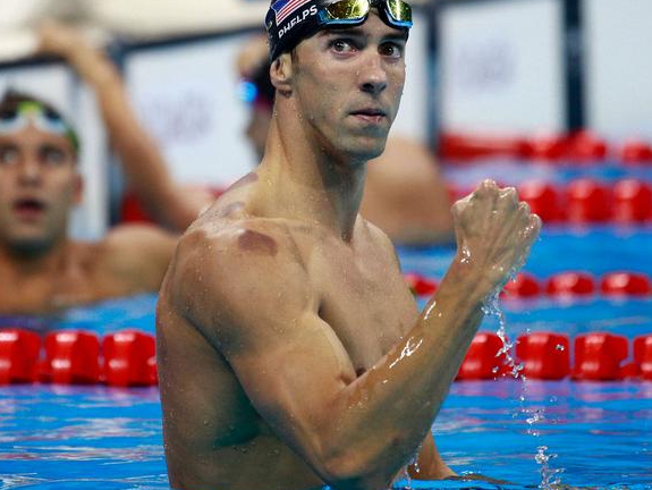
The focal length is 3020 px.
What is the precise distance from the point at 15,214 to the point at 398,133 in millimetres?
5628

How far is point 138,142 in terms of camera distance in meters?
13.6

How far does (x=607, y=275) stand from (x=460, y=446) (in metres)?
5.83

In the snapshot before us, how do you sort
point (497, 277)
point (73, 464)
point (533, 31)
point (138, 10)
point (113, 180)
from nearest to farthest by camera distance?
point (497, 277) → point (73, 464) → point (113, 180) → point (533, 31) → point (138, 10)

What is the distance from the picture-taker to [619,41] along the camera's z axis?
19.0 metres

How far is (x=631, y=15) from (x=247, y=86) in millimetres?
6692

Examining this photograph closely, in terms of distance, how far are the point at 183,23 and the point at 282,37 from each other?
59.1ft

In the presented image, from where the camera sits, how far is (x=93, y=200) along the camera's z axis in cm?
1462

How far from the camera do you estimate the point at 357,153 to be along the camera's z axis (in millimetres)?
5253

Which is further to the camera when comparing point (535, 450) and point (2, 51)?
point (2, 51)

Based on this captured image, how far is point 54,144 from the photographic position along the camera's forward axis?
1185 cm

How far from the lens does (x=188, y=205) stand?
44.2ft

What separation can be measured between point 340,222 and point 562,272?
8141 mm

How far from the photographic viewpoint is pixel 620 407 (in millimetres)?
8452

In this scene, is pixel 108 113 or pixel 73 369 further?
pixel 108 113

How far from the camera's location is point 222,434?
529cm

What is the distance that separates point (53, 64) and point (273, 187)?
29.3 ft

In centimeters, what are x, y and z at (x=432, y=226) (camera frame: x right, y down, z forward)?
(52, -9, 1468)

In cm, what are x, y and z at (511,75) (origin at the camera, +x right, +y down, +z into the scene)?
(120, -109, 1943)

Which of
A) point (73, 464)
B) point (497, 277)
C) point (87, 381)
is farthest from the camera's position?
point (87, 381)

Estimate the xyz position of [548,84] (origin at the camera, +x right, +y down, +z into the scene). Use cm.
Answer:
(143, -103, 1946)

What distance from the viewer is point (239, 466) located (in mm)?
5342

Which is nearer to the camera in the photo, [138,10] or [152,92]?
[152,92]
